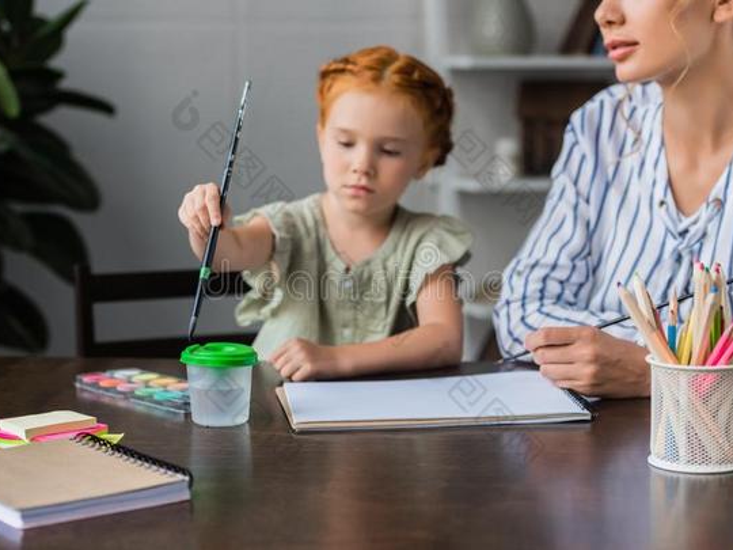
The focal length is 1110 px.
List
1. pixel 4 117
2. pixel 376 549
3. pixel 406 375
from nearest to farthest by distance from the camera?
pixel 376 549 < pixel 406 375 < pixel 4 117

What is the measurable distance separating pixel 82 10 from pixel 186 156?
53cm

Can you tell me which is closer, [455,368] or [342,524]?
[342,524]

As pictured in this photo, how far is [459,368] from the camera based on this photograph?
60.7 inches

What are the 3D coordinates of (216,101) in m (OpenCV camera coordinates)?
(-0.45, -0.53, 3.37)

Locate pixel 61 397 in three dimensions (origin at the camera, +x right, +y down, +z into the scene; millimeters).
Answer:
(-374, 150, 1361)

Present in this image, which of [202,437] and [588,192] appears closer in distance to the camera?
[202,437]

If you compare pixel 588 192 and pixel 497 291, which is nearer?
pixel 588 192

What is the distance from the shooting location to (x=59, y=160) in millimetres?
2922

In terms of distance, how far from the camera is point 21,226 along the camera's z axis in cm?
279

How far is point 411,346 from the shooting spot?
1535mm

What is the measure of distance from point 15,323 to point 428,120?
5.22ft

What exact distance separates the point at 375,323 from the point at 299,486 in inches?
32.4

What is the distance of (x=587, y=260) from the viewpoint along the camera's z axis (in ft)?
5.92

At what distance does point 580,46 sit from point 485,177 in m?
0.50

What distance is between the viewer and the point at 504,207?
3586 mm

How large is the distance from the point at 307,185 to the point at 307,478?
97.4 inches

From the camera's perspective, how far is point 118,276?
1891 millimetres

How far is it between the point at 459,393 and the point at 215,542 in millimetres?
555

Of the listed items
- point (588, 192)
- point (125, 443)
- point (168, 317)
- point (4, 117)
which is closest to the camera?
point (125, 443)

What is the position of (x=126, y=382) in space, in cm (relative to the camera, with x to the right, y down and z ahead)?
(-30, 14, 140)

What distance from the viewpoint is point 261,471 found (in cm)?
105

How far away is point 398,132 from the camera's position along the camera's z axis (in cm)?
174
